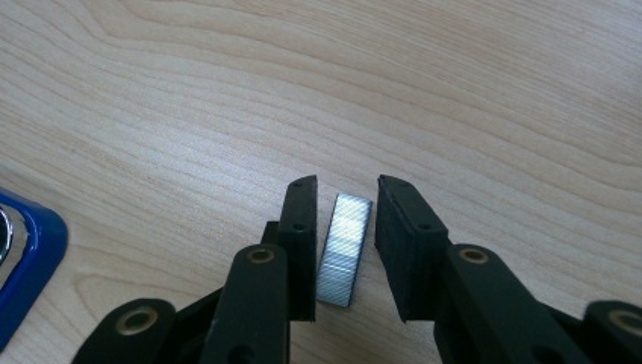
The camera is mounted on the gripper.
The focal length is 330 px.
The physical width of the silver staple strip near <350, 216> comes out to 0.012 metres.
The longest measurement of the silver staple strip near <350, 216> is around 0.034 metres.
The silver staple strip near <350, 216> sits 0.110 metres from the camera.
